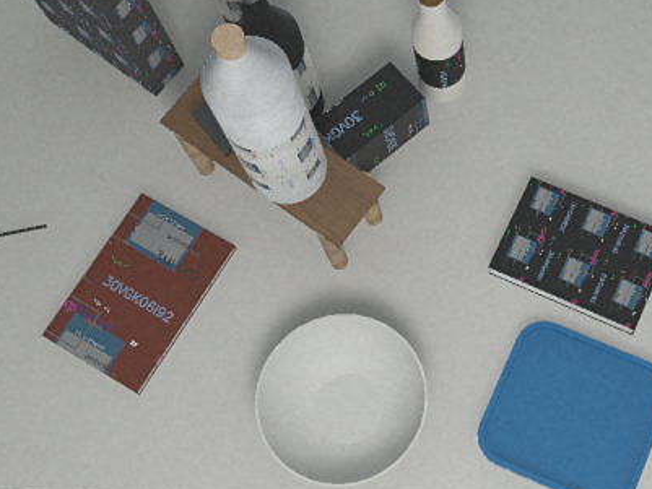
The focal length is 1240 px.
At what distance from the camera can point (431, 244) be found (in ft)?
4.879

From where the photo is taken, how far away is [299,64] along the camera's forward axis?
56.01 inches

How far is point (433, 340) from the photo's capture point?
1.449 m

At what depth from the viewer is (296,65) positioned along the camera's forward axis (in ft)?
4.652

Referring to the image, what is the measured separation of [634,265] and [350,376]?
0.354m

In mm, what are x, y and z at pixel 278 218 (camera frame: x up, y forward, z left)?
(32, 1528, 57)

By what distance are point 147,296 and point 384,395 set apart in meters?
0.311

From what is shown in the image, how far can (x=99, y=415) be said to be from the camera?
1482 mm

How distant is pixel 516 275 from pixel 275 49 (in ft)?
1.412

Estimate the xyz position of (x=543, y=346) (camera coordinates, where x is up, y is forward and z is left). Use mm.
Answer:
(-119, 1424, -252)

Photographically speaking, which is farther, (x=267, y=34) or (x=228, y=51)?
(x=267, y=34)

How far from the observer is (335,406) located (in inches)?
56.61

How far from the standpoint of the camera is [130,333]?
1.497 meters

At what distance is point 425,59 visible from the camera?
1444 millimetres

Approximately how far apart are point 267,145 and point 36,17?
1.892ft
